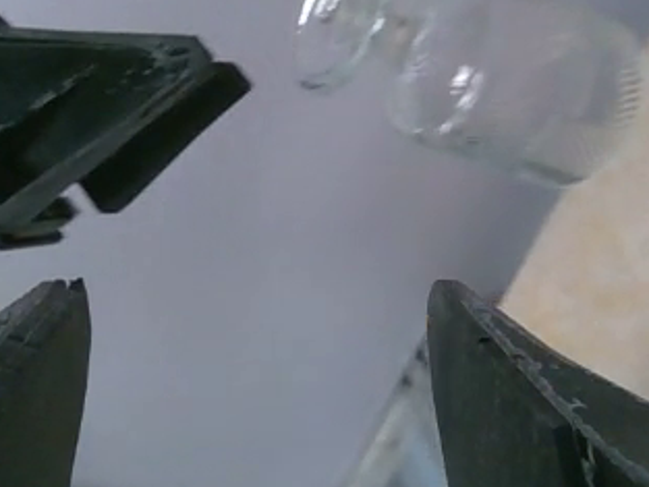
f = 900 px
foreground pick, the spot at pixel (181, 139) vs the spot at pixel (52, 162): the spot at pixel (52, 162)
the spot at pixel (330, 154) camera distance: 72.7cm
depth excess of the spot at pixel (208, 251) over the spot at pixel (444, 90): 43.9cm
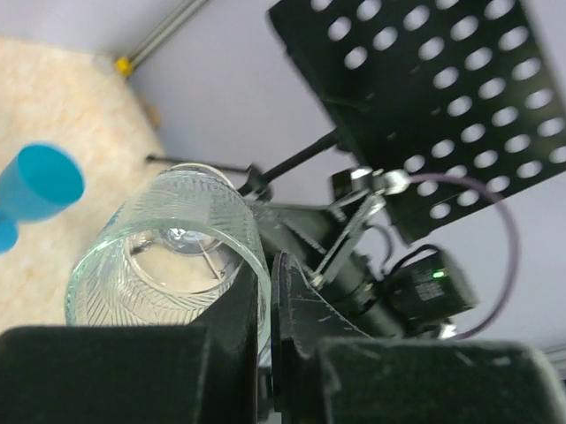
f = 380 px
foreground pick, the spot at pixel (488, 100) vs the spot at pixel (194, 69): the spot at pixel (488, 100)
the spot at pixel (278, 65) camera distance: 84.3cm
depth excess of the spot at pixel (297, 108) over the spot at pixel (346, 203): 51.3cm
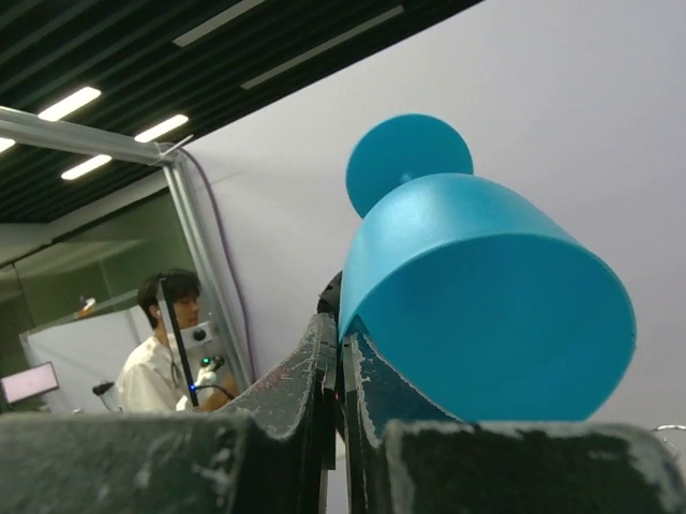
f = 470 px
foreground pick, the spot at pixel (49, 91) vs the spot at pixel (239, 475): the spot at pixel (239, 475)
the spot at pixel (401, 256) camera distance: 12.8cm
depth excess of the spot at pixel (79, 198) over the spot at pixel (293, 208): 273.3cm
